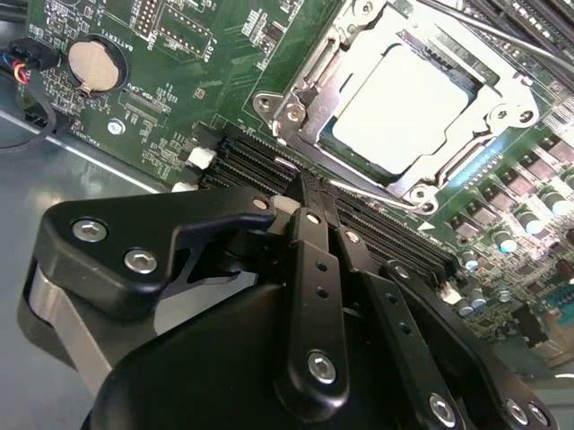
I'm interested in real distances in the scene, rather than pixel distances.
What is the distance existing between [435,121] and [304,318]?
0.109 m

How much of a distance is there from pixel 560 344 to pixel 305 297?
0.651ft

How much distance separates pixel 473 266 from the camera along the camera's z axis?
0.186 metres

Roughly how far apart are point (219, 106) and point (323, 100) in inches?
1.78

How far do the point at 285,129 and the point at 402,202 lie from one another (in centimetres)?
6.8

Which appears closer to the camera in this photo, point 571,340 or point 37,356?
point 571,340

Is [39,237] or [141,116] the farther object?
[141,116]

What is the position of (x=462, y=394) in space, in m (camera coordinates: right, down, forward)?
(0.044, 0.045, 0.088)

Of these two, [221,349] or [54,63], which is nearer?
[221,349]

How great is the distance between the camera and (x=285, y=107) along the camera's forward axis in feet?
0.482

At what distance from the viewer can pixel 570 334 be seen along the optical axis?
0.197 metres

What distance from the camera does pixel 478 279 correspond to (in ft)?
0.664

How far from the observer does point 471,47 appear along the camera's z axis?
5.18 inches

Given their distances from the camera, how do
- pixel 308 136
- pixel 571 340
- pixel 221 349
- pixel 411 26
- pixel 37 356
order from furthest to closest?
pixel 37 356 > pixel 571 340 > pixel 308 136 > pixel 411 26 > pixel 221 349

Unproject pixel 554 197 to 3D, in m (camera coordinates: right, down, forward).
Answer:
(0.124, -0.007, 0.162)

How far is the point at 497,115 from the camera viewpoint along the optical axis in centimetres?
14.1

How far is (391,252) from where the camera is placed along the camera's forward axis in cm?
19.2

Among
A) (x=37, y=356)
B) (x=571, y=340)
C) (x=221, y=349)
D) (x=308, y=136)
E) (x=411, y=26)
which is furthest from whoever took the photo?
(x=37, y=356)

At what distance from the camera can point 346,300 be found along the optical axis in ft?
0.336

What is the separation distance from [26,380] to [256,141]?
9.70 inches

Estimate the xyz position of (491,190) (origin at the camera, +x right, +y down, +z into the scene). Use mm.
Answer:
(97, -11, 166)

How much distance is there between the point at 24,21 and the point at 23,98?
0.032m

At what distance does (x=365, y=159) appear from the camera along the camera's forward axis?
159mm
